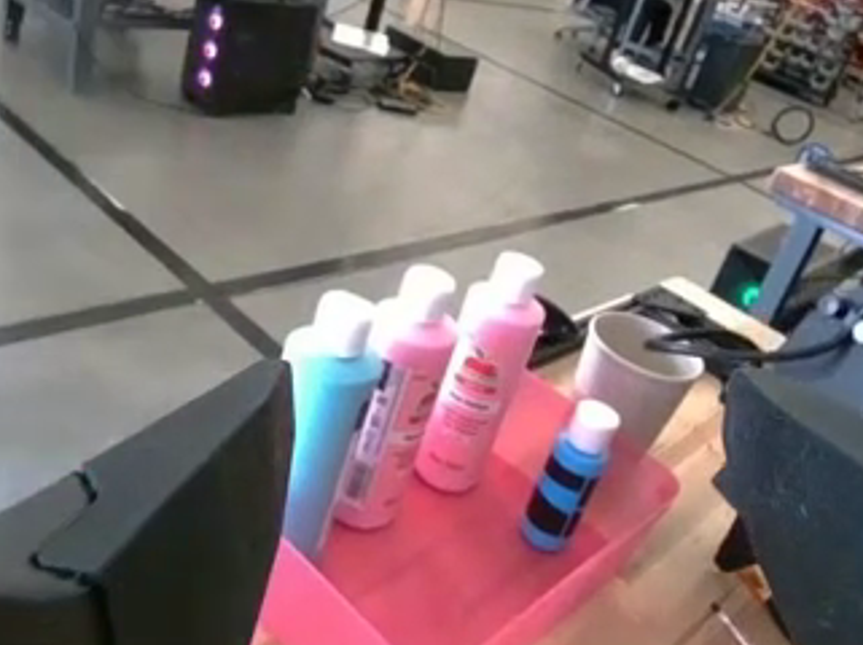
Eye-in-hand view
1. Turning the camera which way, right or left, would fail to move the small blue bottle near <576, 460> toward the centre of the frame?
left
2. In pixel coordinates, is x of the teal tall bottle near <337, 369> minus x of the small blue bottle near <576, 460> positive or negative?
negative
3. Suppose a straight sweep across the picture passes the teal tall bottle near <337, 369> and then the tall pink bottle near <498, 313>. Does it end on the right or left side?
right
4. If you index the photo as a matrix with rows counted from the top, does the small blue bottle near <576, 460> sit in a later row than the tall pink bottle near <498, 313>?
yes
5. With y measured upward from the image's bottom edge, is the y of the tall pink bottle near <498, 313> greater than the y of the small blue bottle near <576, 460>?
yes
